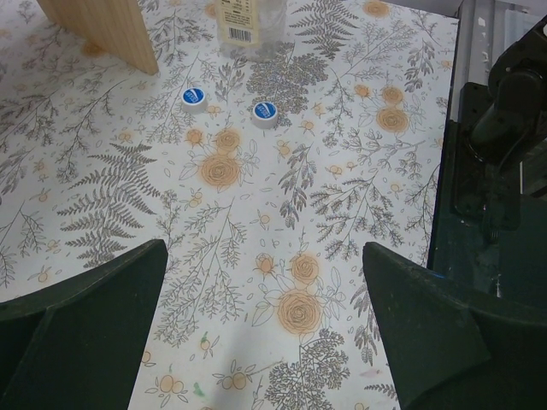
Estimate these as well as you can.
Query: Suppose the image is rotated 180 degrees. Which of the blue label seen at x=265, y=110 or the bottle seen at x=251, y=25 would end up nearer the bottom edge?
Result: The bottle
Query: To crop the bottle seen at x=251, y=25 out of the photo while keeping the blue label seen at x=265, y=110, which edge should you trim from: top or bottom?
Result: Top
